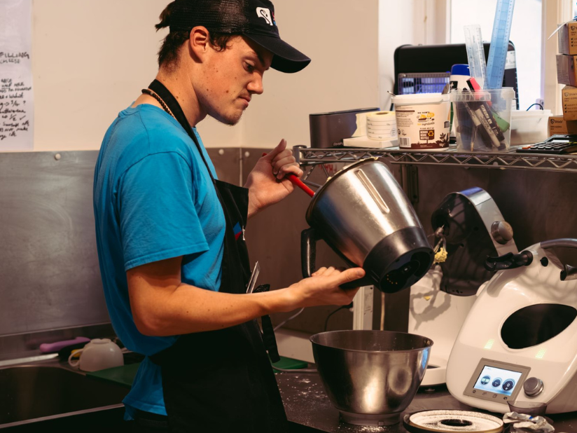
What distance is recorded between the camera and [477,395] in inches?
65.4

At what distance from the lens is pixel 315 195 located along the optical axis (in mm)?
1274

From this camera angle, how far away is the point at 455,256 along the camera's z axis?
6.25 ft

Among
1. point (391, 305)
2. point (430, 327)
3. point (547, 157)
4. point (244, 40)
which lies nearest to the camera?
point (244, 40)

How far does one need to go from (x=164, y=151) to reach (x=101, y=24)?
1392mm

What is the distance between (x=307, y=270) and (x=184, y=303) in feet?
0.78

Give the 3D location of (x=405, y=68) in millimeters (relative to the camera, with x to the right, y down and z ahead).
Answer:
(331, -421, 2162)

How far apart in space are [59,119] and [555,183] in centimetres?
146

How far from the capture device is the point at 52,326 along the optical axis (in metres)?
2.37

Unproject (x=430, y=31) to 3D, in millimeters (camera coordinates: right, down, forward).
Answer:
(443, -577, 2378)

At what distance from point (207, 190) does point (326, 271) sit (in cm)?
24

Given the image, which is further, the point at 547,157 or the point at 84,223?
the point at 84,223

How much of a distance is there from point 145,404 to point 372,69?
4.36 feet

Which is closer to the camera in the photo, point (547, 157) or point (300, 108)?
point (547, 157)

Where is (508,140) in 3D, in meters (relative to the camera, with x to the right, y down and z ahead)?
(0.48, -0.16, 1.66)

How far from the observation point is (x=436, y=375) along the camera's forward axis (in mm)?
1817

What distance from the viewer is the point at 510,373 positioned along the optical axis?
1.63m

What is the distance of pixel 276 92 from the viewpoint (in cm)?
257

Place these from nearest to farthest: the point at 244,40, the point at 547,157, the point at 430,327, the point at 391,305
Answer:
1. the point at 244,40
2. the point at 547,157
3. the point at 430,327
4. the point at 391,305

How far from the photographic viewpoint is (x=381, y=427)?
1.60m

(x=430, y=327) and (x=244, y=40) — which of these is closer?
(x=244, y=40)

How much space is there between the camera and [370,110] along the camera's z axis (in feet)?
6.63

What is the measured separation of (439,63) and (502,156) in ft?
1.93
